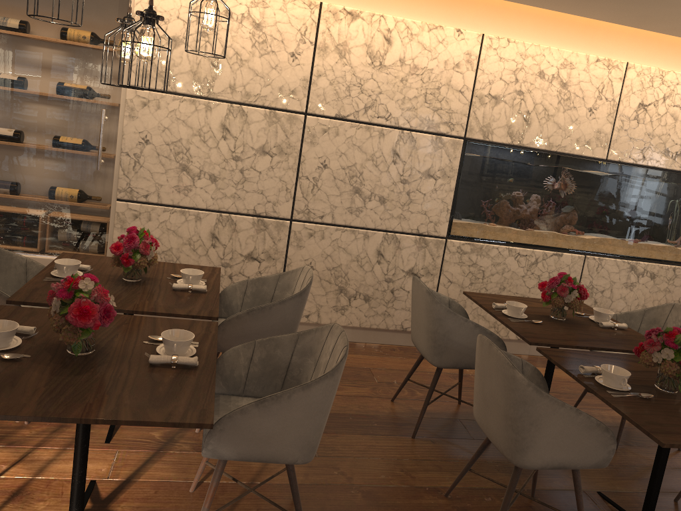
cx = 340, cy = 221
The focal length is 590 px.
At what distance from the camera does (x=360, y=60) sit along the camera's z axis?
14.1 feet

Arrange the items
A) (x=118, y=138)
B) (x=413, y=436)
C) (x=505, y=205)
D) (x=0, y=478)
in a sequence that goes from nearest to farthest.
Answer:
(x=0, y=478)
(x=413, y=436)
(x=118, y=138)
(x=505, y=205)

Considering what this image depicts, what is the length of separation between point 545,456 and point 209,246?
2.77 metres

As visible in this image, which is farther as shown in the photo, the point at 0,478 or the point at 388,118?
the point at 388,118

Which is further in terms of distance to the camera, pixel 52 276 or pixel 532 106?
pixel 532 106

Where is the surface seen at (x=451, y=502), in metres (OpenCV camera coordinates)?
(0.52, 1.33, 2.78)

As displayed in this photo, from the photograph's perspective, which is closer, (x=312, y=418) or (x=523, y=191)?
(x=312, y=418)

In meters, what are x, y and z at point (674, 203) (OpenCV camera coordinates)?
(2.84, -0.15, 5.01)

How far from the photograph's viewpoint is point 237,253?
4.37 metres

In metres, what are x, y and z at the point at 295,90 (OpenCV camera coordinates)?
(-0.32, -0.94, 4.24)

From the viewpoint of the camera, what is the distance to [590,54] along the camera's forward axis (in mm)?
4605

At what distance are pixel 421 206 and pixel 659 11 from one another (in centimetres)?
202

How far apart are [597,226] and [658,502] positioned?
2390 millimetres

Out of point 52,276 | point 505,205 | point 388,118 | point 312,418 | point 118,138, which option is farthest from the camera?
point 505,205

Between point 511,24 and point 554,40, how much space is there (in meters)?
0.39

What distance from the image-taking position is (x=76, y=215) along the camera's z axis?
4161mm

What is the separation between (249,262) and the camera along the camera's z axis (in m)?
4.40

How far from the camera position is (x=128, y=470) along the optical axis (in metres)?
2.65

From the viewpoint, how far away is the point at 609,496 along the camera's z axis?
3.04 metres

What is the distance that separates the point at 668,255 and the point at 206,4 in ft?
14.5

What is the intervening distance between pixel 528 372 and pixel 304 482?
1178 millimetres

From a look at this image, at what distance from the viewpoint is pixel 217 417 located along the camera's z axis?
2.31m

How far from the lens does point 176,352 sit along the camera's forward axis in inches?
86.5
